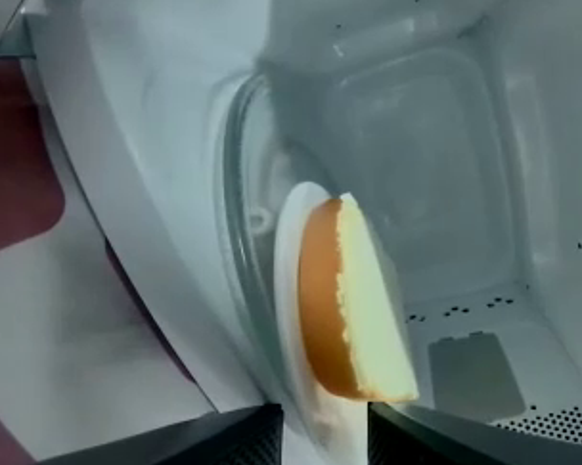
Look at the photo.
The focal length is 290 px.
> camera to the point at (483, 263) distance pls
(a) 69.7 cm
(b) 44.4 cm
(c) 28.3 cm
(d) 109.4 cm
c
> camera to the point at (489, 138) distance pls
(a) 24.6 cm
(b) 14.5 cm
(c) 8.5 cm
a
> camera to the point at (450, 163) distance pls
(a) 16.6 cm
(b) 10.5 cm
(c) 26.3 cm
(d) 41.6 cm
c
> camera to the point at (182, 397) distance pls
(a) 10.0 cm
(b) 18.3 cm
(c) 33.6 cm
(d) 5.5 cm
a
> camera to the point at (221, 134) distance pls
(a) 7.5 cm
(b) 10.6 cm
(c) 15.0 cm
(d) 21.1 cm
b
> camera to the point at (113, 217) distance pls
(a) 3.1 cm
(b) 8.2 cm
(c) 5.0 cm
b
